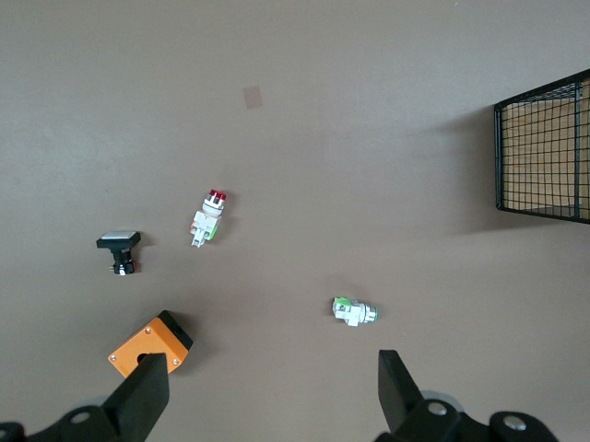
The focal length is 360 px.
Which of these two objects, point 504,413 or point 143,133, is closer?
point 504,413

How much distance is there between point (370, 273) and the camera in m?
0.543

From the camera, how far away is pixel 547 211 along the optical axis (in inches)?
20.67

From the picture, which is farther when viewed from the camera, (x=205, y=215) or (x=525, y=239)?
(x=525, y=239)

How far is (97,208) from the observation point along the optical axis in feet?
1.706

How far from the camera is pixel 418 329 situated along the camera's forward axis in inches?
21.99

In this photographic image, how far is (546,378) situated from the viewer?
57.6 centimetres

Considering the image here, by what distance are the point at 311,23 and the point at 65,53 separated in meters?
0.340

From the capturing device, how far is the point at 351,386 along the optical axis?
0.571 metres

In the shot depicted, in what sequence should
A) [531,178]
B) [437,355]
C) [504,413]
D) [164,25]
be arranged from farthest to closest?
[437,355] > [531,178] > [164,25] > [504,413]

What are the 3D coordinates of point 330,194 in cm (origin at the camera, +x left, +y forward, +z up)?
(-4.8, 52.4, 4.4)

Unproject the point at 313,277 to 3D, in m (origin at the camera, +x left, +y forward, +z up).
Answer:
(-0.024, 0.543, -0.080)

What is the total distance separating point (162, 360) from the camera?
0.145 metres

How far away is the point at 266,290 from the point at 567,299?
1.547ft

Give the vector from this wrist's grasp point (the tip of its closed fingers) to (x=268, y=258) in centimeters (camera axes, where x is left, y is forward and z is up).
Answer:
(3.3, 37.3, 1.2)

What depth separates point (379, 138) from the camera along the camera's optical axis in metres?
0.514

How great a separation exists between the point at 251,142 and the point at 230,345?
31.3cm

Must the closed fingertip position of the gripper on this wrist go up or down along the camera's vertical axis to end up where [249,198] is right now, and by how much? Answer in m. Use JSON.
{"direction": "up", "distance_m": 0.101}

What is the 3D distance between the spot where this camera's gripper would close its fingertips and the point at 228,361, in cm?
43.6

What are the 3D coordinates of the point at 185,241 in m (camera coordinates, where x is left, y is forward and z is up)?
(0.167, 0.530, -0.025)

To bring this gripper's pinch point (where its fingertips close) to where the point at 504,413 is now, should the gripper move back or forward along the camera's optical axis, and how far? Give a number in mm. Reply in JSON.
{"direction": "back", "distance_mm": 65}

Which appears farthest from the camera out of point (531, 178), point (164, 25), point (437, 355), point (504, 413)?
point (437, 355)

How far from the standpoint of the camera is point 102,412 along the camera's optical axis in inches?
4.20

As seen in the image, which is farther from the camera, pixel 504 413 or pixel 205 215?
pixel 205 215

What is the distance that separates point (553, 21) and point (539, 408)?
594 millimetres

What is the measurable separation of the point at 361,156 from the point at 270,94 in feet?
0.513
